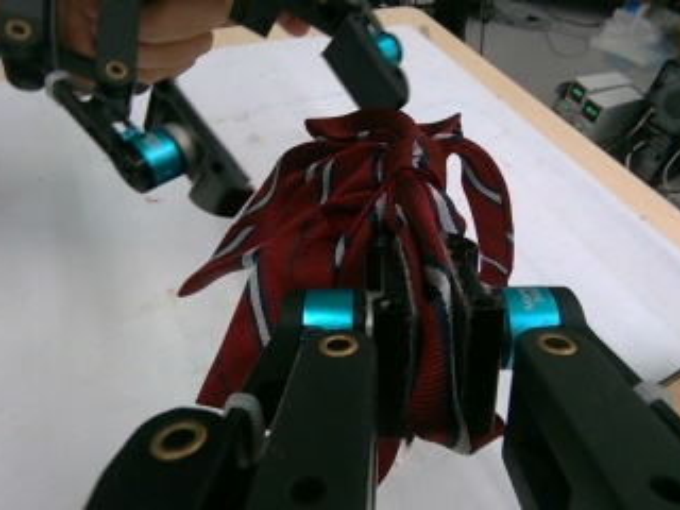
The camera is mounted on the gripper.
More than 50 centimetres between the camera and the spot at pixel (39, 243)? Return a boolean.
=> false
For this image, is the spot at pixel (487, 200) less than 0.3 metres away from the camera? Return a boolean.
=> true
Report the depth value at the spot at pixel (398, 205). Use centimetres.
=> 11.1 centimetres
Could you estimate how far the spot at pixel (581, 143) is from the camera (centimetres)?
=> 47.1 centimetres
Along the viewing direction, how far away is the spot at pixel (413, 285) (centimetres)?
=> 9.2 centimetres
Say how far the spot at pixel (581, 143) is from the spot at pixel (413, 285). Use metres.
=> 0.466 metres
